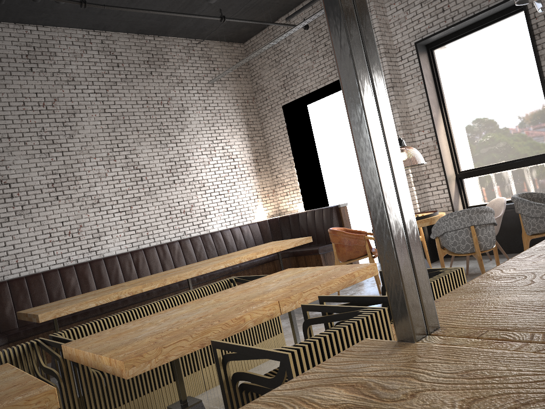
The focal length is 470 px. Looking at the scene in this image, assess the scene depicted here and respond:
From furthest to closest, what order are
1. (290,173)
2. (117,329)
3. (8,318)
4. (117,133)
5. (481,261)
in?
(290,173) > (117,133) > (8,318) > (481,261) > (117,329)

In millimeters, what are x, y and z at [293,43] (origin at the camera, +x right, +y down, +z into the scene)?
(410, -2949, 9194)

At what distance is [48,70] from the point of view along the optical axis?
7567 millimetres

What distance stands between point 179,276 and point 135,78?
4.24 meters

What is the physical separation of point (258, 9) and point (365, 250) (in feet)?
17.1

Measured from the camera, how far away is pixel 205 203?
29.7 ft

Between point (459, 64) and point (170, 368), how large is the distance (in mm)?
6015

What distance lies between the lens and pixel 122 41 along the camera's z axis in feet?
27.8

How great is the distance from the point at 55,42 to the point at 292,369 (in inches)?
297

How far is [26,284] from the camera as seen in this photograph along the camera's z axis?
6.45 meters

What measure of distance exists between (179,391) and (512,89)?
603 cm

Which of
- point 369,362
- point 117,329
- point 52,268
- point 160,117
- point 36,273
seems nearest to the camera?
point 369,362

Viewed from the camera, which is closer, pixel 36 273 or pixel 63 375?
pixel 63 375

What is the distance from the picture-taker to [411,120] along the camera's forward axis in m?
7.53

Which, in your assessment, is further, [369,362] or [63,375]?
[63,375]

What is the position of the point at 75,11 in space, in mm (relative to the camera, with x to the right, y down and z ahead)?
(-3095, -2868, 7405)

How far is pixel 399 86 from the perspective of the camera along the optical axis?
748 cm

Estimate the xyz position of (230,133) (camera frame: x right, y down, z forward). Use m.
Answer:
(-0.86, -1.26, 9.71)

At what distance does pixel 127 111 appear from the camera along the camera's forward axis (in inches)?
328

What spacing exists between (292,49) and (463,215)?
566 cm

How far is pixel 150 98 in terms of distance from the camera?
28.4ft

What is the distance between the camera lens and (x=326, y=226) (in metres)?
8.53

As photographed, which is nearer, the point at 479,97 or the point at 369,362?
the point at 369,362
